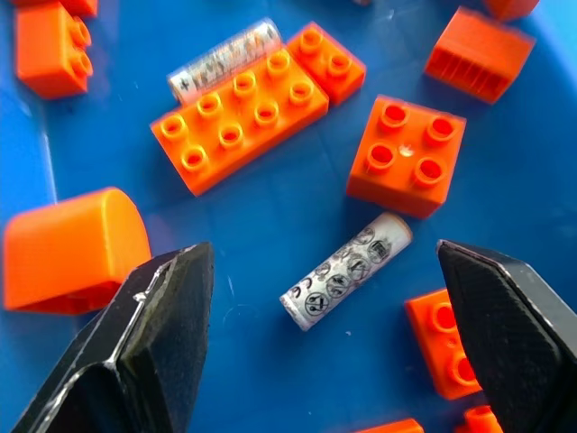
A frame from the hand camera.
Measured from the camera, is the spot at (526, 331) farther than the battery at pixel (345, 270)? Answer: No.
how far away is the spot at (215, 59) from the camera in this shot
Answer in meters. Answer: 0.140
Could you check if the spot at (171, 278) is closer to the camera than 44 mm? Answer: No.
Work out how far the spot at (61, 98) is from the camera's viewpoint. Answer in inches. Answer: 6.0
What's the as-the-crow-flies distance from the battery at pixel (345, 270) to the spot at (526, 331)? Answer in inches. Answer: 2.3
